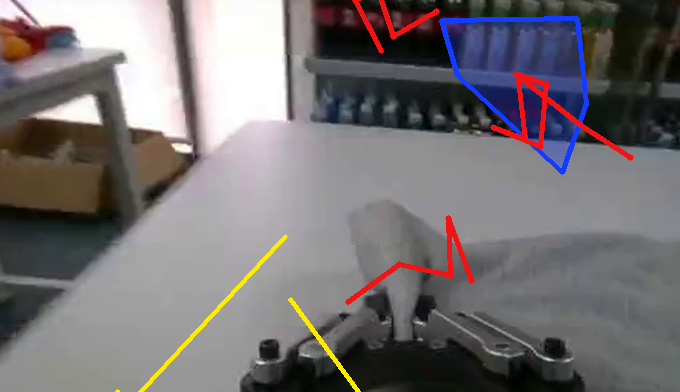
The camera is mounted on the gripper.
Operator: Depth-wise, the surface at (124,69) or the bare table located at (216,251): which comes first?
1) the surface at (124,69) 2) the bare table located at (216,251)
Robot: 2
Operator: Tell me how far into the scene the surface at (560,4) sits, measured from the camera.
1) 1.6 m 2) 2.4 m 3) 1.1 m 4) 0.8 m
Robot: 3
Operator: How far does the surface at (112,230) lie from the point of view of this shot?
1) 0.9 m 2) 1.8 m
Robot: 2
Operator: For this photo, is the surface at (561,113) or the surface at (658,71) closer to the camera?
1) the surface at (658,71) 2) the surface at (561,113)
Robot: 1
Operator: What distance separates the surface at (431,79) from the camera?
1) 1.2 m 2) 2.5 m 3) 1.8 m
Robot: 1
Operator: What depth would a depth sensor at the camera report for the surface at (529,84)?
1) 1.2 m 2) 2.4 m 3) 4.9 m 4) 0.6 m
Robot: 1
